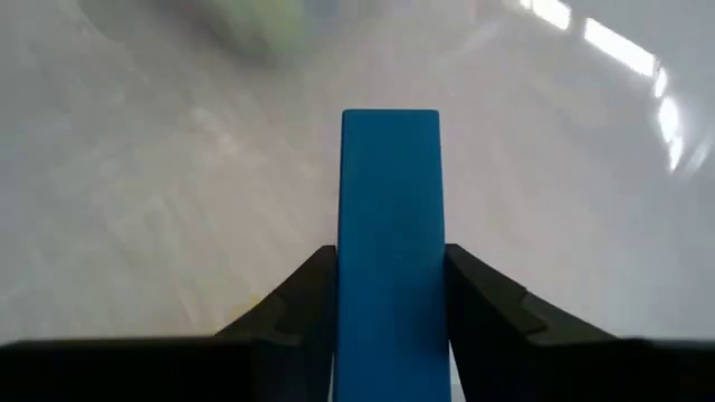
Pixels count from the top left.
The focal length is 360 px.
[request] Taking 40 centimetres as the threshold, is the spot at x=682, y=166 beyond it from the camera? (yes/no)
[reply] no
[request] Distance from camera to the spot at x=249, y=256 minus distance to the spot at x=391, y=383: what is it, in cm?
[reply] 6.2 centimetres
[request] From the camera, how far is the spot at x=208, y=208, in cm?
[reply] 15.7 centimetres
[request] Need to know the nearer one: the spot at x=635, y=303 or the spot at x=482, y=313.
[reply] the spot at x=482, y=313
[request] At what distance from the camera does the spot at x=438, y=46 appear, in cm?
[reply] 20.3 centimetres
[request] Roughly how far is the spot at x=208, y=208 from the spot at x=635, y=303 in the actual scene, in cm?
[reply] 18.3 centimetres
